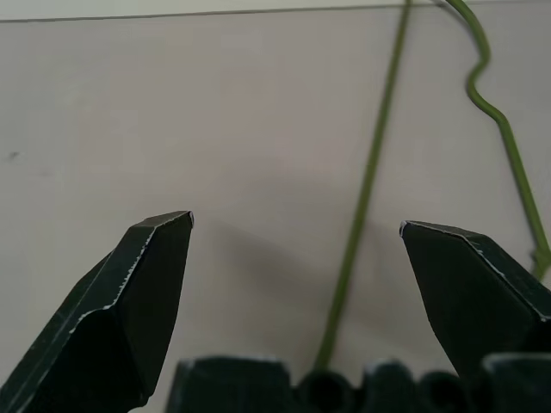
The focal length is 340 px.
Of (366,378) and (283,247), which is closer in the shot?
(366,378)

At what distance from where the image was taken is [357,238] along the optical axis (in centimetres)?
14.1

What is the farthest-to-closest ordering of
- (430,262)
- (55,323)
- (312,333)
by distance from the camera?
(312,333)
(430,262)
(55,323)

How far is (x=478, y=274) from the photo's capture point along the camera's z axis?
0.068 m

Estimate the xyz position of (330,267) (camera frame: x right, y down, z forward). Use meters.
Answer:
(0.024, 0.024, 0.134)

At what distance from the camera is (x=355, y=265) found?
0.444 ft

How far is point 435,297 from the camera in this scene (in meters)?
0.083

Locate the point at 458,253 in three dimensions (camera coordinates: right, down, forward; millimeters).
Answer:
(41, 11, 74)

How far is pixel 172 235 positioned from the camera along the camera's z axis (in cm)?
8.2

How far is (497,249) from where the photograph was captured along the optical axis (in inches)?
2.76

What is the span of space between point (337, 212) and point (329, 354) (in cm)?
5.7

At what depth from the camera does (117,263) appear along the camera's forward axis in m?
0.064

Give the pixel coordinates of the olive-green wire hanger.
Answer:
(365, 207)

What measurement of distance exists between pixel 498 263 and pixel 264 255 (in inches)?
3.21

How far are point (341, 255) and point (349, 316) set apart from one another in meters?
0.024

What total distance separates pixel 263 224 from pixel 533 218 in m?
0.113

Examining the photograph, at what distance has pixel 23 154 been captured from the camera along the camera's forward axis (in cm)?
16.0

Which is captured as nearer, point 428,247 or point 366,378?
point 366,378
